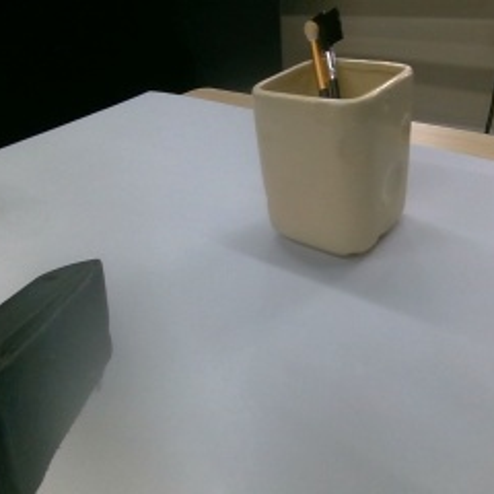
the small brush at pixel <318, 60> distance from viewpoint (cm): 30.9
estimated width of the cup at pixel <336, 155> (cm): 9.8
